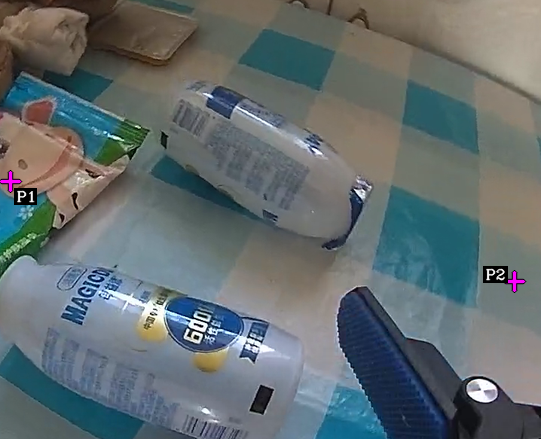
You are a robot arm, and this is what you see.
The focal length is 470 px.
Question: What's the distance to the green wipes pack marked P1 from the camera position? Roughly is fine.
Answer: Roughly 17 centimeters

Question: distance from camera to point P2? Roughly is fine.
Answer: Roughly 21 centimeters

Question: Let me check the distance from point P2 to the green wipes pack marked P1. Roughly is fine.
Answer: Roughly 24 centimeters

